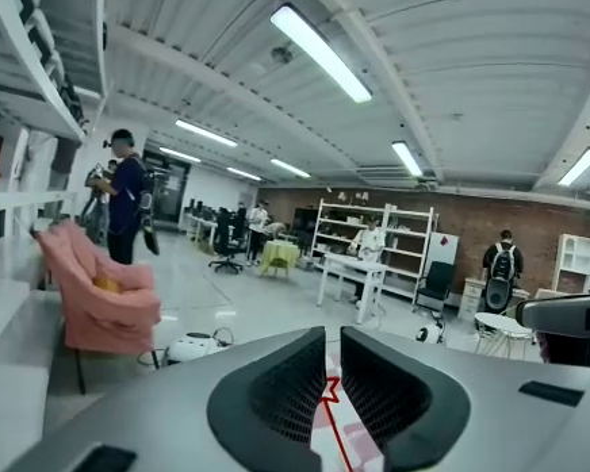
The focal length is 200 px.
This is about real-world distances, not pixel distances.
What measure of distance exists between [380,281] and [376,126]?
96.65 inches

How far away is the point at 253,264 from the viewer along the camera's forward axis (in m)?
4.88

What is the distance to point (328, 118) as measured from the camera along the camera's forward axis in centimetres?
302.8

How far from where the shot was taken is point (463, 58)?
3.542 feet

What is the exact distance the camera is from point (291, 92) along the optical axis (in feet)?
8.40

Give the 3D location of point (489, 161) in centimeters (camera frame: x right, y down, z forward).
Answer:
(340.1, -132.9, 251.2)

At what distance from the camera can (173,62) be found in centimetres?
199.4

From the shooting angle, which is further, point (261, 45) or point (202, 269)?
point (202, 269)

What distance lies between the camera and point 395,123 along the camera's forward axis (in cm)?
257.2

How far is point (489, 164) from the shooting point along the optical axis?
259.3cm

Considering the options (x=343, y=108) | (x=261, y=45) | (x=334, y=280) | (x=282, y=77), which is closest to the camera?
(x=261, y=45)

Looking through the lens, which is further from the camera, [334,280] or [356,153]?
[334,280]

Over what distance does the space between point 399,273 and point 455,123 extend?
10.521 ft

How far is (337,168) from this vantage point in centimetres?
502.0

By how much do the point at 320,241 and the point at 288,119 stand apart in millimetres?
3283

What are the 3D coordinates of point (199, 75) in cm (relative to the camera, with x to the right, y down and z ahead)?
(-136.3, -211.3, 224.6)

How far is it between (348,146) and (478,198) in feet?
9.98

